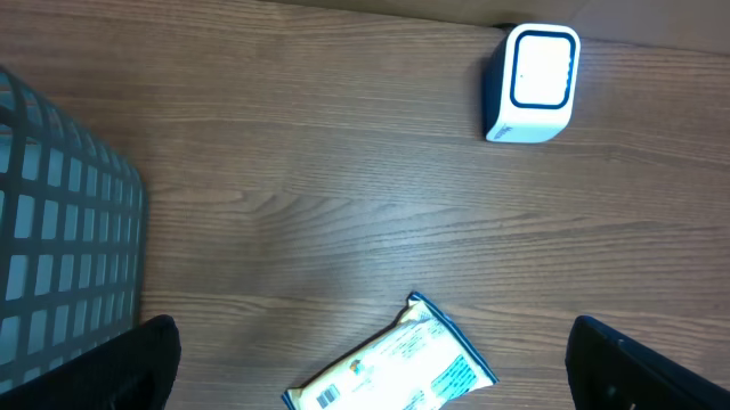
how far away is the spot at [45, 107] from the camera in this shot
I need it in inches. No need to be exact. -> 10 in.
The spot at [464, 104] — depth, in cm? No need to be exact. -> 49 cm.
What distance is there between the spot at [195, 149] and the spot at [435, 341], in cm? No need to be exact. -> 36 cm.
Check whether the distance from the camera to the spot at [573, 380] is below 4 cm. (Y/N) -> N.
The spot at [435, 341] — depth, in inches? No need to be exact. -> 16 in.
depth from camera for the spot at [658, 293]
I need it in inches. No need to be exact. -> 19 in.
